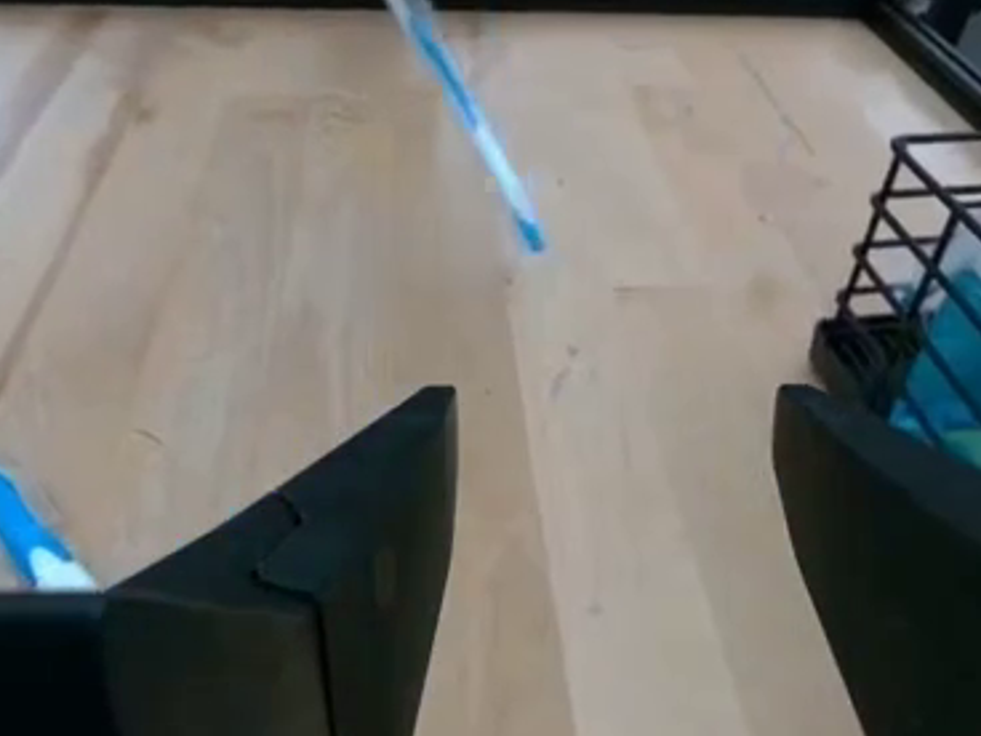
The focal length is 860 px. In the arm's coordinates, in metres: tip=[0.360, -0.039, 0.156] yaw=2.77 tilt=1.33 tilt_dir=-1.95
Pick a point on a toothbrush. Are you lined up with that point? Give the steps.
Toothbrush: pixel (38, 556)
Where the gripper would land if lowered vertically: below the picture
Gap right in the picture ≈ -0.145 m
Gap up in the picture ≈ 0.075 m
Picture right, in the arm's axes = (cos(yaw), sin(yaw)) = (cos(2.77), sin(2.77)) = (-0.932, 0.363)
Picture up, in the arm's axes = (-sin(yaw), cos(yaw)) = (-0.363, -0.932)
Move = gap right · picture right + gap up · picture up = -0.145 · (-0.932, 0.363) + 0.075 · (-0.363, -0.932) = (0.108, -0.123) m
New position = tip + move = (0.360, -0.039) + (0.108, -0.123) = (0.468, -0.162) m
Distance to move = √(0.108² + (-0.123)²) = 0.164 m
Lined up (within 0.02 m)? 0.164 ≥ 0.02, so no
